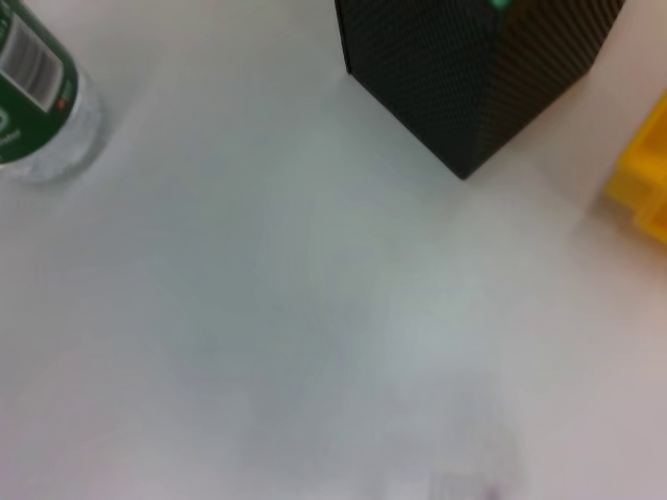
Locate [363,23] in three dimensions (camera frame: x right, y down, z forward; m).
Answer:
(0.008, -0.078, 0.217)

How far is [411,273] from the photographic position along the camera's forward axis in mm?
241

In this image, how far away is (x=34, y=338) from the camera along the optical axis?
0.249 metres

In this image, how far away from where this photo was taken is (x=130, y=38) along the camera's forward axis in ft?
0.932

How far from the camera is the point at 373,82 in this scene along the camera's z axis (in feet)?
0.817

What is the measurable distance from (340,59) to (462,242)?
95 millimetres

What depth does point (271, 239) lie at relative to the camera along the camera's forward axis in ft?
0.822

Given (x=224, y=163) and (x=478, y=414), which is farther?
(x=224, y=163)

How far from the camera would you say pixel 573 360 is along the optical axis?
225mm

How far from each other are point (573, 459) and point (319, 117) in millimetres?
161

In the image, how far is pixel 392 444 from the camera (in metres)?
0.224

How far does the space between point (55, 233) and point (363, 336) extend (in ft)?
0.439

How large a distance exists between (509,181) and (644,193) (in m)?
0.058

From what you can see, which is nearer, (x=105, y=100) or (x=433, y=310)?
(x=433, y=310)

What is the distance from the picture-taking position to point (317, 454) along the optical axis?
226 millimetres

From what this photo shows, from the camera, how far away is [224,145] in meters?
0.264

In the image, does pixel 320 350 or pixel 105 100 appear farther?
pixel 105 100

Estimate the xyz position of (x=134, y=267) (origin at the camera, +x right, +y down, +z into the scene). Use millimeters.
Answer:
(-82, 6, 253)

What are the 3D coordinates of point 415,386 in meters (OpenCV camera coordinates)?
(0.027, 0.049, 0.229)

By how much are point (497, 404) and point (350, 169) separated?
4.18 inches

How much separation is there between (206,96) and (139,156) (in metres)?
0.039
